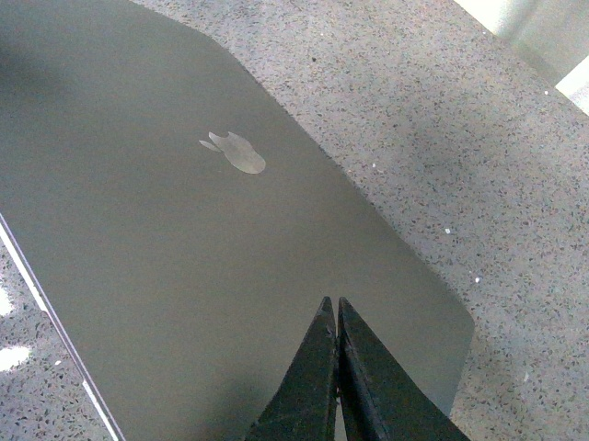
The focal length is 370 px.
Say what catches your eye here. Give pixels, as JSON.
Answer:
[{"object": "pale apple logo", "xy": [235, 152]}]

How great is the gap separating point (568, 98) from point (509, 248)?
16.5 cm

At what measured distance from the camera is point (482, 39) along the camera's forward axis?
345 mm

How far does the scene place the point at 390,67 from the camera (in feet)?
1.073

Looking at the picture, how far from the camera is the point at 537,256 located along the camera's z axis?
0.268m

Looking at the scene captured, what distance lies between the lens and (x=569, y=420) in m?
0.229

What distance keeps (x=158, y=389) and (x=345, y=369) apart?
0.078m

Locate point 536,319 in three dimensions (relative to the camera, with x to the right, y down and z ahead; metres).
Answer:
(0.167, 0.065, 0.251)

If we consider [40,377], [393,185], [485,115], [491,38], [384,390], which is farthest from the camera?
[491,38]

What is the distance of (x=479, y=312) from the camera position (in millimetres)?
251

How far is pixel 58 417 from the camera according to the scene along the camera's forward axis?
0.215 meters

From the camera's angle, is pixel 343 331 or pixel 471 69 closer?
pixel 343 331

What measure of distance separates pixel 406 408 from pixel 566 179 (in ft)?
1.025

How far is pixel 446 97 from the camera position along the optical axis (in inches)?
12.50

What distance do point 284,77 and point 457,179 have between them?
168mm

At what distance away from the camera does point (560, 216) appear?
0.281m

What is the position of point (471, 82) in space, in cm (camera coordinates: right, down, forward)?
(15.8, -12.8, 32.5)

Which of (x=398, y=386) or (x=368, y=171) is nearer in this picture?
(x=398, y=386)
